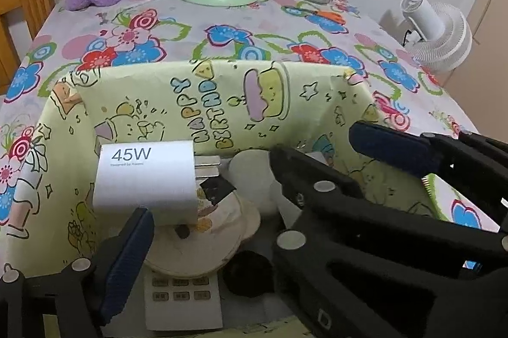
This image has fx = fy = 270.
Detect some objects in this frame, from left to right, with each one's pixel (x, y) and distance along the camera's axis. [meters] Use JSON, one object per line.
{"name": "white power adapter", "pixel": [159, 177], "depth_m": 0.133}
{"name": "white remote control", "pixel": [171, 303], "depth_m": 0.124}

